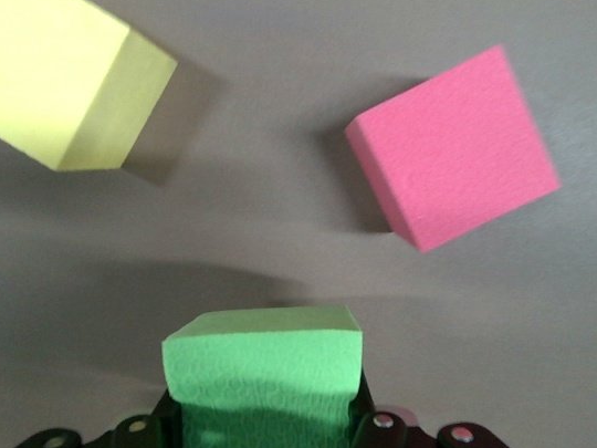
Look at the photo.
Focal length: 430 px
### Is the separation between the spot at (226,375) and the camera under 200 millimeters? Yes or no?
yes

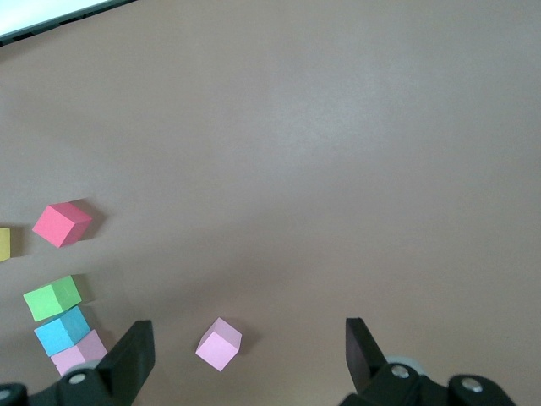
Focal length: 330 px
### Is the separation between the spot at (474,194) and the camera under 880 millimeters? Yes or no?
yes

